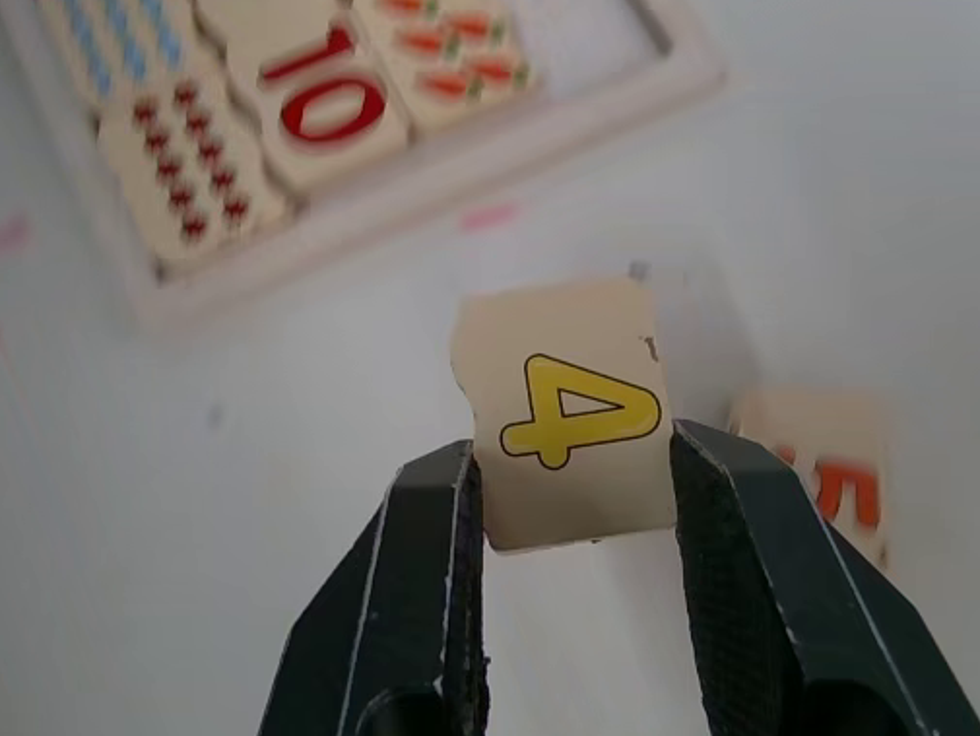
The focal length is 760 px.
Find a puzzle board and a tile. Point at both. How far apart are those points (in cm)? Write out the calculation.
Puzzle board: pixel (261, 107), depth ≈ 15.0 cm
Tile: pixel (179, 150), depth ≈ 14.7 cm
Difference in the image plane ≈ 1.8 cm
Depth difference = 15.0 − 14.7 = 0.3 cm
Distance = √(difference in the image plane² + depth difference²) = √(1.8² + 0.3²) = 1.8 cm
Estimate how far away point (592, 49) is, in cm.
15.6
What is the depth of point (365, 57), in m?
0.152
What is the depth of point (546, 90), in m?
0.153
